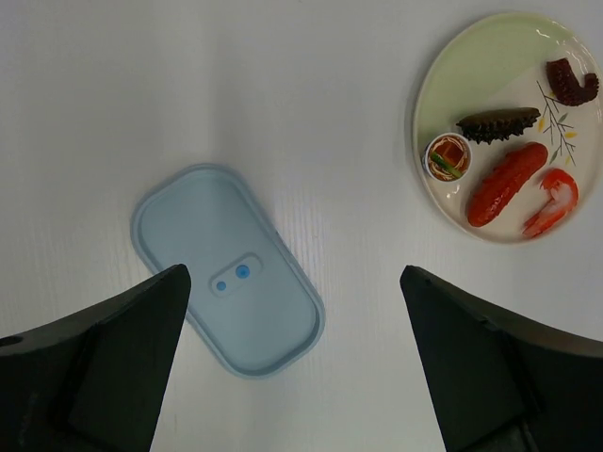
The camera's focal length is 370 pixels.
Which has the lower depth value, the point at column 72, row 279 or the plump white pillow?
I can't spot any plump white pillow.
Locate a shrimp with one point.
column 554, row 202
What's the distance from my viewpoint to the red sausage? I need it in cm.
The depth is 31.6 centimetres.
